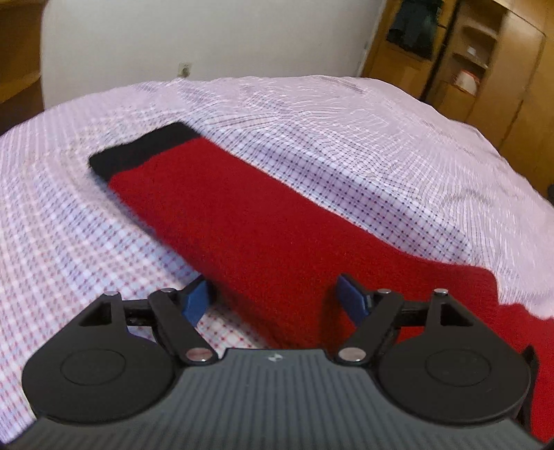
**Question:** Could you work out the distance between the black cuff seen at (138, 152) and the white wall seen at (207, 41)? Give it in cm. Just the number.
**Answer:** 149

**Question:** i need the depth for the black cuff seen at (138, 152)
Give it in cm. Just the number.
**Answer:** 21

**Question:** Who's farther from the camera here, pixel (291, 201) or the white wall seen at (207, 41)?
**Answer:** white wall seen at (207, 41)

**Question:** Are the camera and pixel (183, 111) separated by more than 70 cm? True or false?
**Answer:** False

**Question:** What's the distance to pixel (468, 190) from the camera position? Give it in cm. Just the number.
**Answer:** 37

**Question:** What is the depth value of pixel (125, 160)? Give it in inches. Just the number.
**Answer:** 8

